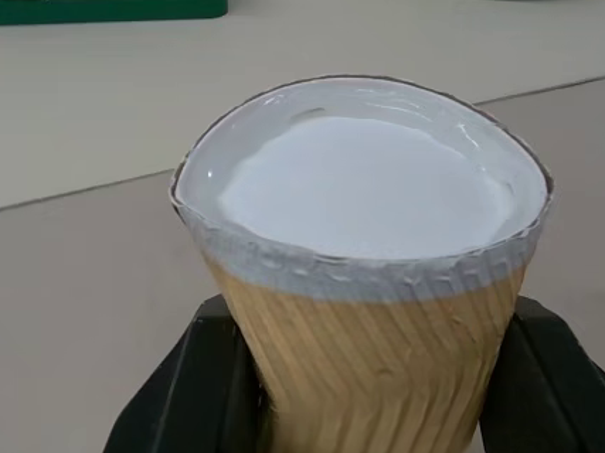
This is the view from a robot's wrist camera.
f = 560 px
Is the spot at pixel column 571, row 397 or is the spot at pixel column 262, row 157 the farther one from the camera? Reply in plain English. Of the spot at pixel column 571, row 397 and the spot at pixel column 262, row 157, the more distant from the viewpoint is the spot at pixel column 262, row 157.
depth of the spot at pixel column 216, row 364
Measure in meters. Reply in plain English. The camera's distance to the spot at pixel column 216, row 364 comes out to 0.069 m.
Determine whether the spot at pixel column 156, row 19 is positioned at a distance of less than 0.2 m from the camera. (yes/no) No
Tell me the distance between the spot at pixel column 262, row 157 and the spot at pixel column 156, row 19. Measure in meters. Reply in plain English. The vector from the spot at pixel column 262, row 157 to the spot at pixel column 156, row 19 has a length of 0.303 m.
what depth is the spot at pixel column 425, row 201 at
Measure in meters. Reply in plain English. Measured from the camera, the spot at pixel column 425, row 201 is 0.080 m away.
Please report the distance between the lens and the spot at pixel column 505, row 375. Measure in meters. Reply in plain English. The spot at pixel column 505, row 375 has a depth from the camera of 0.077 m.
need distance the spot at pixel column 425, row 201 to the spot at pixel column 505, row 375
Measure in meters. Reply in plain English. The distance from the spot at pixel column 425, row 201 to the spot at pixel column 505, row 375 is 0.027 m.
